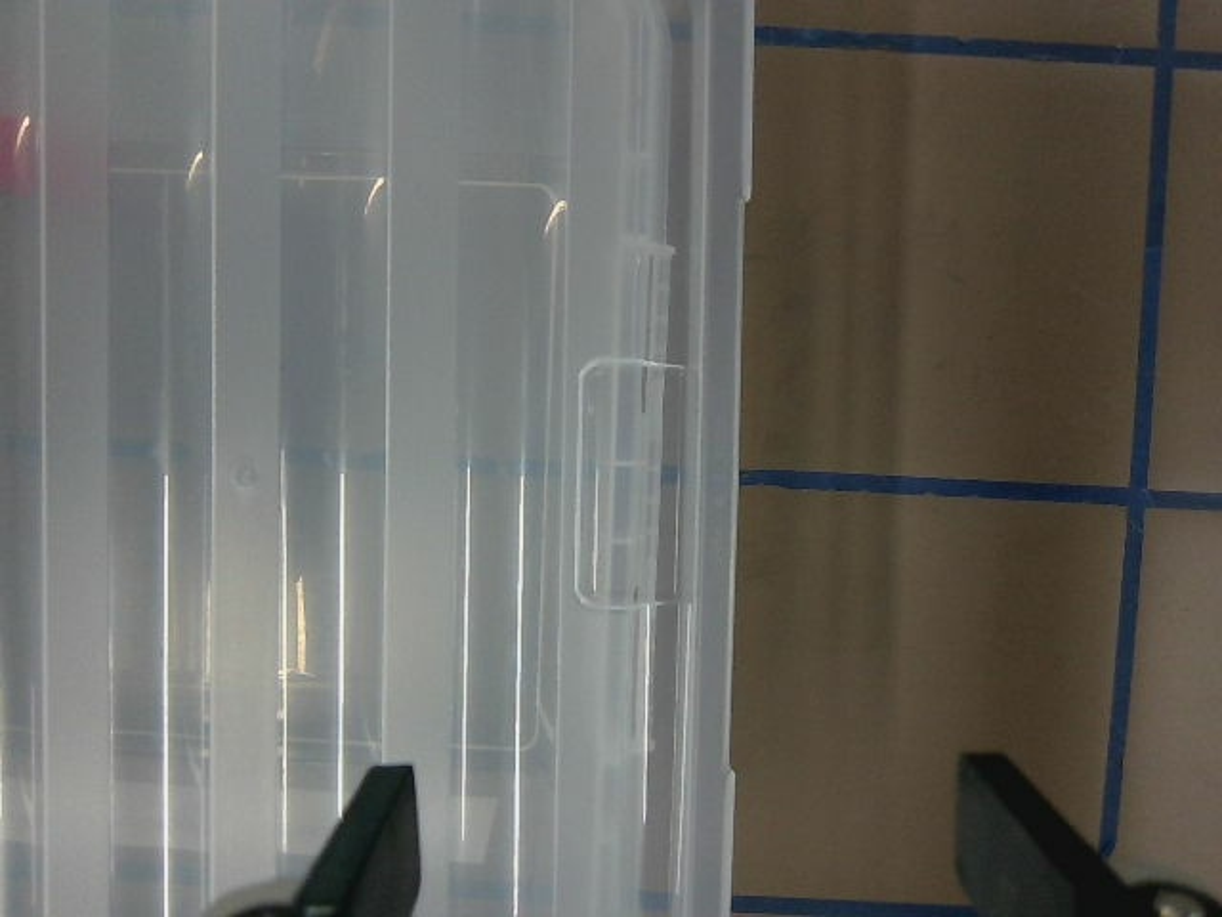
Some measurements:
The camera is 19 inches above the tabletop.
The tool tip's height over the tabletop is 13 inches.
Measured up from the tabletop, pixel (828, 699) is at 0 inches.
